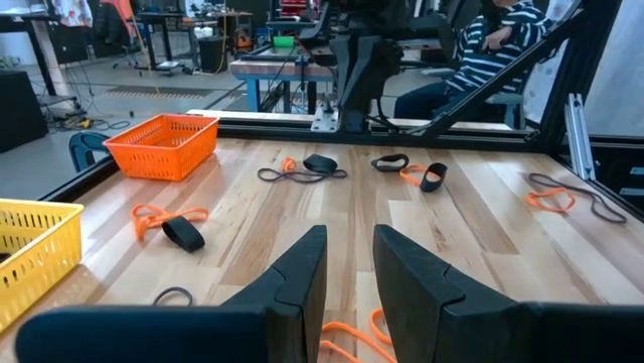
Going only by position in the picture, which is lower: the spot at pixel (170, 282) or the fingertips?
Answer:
The spot at pixel (170, 282)
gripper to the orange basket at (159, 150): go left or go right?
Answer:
Left
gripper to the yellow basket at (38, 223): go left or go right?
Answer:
Left
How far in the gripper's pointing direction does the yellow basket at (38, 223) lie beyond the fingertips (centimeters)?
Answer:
~18.1 cm
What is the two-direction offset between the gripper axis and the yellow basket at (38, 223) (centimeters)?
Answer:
Left by 28.5 cm and down by 8.6 cm
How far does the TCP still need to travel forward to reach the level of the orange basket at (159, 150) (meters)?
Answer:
~0.337 m
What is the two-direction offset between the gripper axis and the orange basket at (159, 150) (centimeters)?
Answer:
Left by 23.7 cm and down by 5.4 cm
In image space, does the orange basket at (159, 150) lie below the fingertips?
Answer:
No
